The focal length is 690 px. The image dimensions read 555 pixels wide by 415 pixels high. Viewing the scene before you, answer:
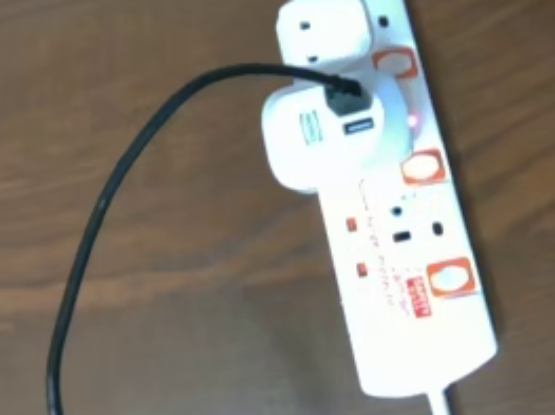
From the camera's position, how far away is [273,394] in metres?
0.37

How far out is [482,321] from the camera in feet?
1.08

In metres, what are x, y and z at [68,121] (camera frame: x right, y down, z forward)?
(-0.129, -0.053, 0.415)

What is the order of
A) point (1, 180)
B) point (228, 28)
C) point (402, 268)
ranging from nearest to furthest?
point (402, 268) < point (228, 28) < point (1, 180)

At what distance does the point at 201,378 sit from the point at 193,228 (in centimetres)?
8.1

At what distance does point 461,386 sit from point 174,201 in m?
0.18

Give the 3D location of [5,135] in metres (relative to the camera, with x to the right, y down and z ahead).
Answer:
(-0.172, -0.045, 0.424)

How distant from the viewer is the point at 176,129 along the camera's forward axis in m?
0.40

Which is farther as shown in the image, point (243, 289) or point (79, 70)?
point (79, 70)

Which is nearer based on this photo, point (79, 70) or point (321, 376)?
point (321, 376)

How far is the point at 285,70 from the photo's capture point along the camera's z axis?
1.079ft

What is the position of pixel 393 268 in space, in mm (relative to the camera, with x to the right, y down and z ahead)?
(55, 29, 336)

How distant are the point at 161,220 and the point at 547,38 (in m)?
0.23

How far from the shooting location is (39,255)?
0.41 metres

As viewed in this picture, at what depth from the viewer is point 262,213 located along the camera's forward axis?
379mm

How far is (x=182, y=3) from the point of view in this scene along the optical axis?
0.41 metres

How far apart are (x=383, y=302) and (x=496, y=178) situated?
8.9 cm

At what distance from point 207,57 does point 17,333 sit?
198 millimetres

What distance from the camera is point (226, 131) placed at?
38.9 cm

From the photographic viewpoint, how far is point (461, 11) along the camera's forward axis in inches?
14.45

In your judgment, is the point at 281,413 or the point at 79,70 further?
the point at 79,70

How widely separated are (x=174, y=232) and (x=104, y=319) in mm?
63

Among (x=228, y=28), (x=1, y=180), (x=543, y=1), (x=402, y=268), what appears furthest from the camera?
(x=1, y=180)
